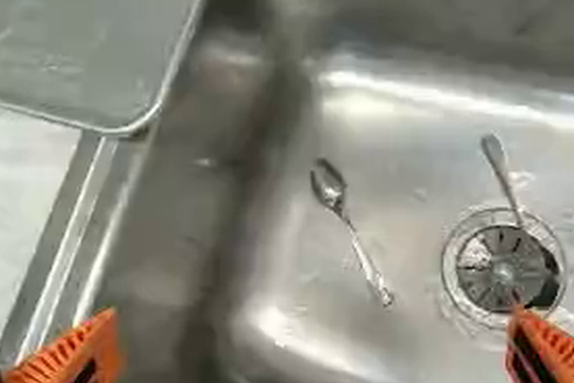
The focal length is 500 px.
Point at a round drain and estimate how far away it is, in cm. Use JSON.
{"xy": [500, 266], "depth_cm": 48.7}
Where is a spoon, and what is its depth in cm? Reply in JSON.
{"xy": [328, 183], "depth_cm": 51.4}
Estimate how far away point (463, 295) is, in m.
0.488
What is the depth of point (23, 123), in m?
0.354
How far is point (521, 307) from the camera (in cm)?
47.6
